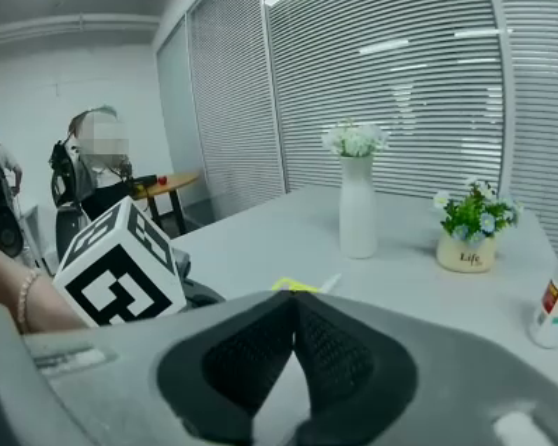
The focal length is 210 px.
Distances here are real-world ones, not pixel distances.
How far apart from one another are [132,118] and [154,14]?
1.560m

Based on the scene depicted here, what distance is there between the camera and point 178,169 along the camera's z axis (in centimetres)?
274.5

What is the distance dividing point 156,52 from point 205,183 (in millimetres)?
2131

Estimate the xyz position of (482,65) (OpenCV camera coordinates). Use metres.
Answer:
(0.701, -0.508, 0.399)

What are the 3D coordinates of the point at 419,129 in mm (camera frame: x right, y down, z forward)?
(555, -350, 669)

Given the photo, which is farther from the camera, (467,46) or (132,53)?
(132,53)

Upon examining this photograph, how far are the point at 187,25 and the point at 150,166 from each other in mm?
1950

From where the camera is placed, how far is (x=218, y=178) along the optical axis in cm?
198.6

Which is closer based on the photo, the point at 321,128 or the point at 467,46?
the point at 467,46

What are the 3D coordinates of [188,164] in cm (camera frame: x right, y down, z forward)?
(-112.1, -68.0, 243.5)

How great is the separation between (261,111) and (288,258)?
1083mm

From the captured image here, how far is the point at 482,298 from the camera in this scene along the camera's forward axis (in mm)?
288

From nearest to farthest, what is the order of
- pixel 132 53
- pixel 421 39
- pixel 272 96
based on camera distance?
1. pixel 421 39
2. pixel 272 96
3. pixel 132 53

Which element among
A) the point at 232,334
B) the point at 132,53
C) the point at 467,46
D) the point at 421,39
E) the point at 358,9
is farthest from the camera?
the point at 132,53

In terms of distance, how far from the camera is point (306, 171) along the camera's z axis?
117.7 cm

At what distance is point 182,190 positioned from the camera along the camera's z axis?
9.239 ft

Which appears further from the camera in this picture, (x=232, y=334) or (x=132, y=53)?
(x=132, y=53)

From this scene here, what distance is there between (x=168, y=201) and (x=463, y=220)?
3.433m

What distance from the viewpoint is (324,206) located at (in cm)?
82.4

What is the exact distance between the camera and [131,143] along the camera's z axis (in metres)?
2.526

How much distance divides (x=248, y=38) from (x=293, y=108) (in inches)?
25.22

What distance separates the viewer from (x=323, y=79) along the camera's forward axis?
86.1 centimetres

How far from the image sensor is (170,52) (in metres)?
1.921
